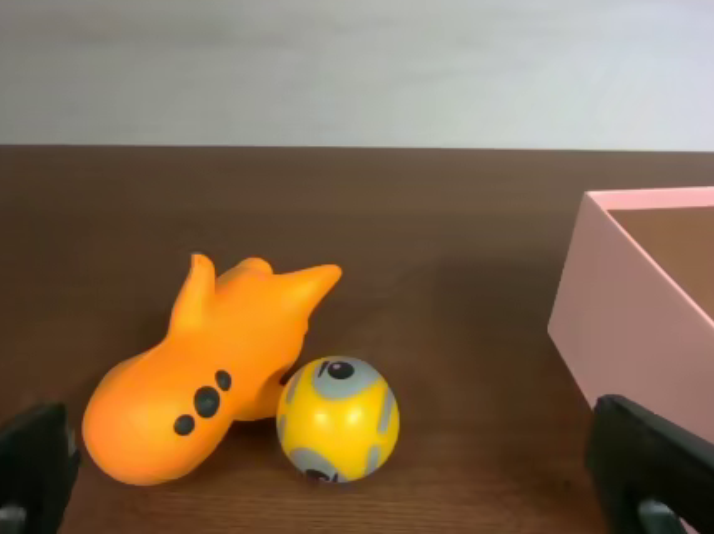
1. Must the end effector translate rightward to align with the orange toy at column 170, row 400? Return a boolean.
false
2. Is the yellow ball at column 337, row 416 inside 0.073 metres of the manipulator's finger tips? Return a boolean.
false
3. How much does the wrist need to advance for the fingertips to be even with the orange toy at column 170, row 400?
Estimated 111 millimetres.
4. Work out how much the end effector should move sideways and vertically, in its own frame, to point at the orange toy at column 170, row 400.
It's 73 millimetres left and 98 millimetres down in the gripper's frame.
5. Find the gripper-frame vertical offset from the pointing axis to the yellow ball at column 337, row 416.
It's 102 millimetres down.
